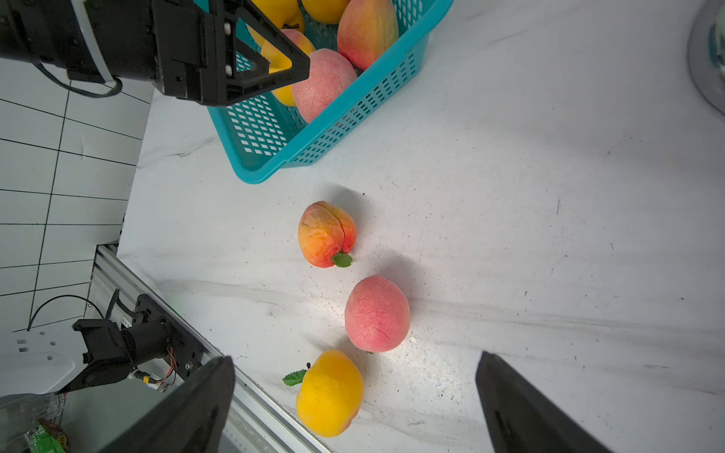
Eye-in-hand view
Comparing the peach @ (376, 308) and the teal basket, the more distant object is the teal basket.
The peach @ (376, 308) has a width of 3 inches.
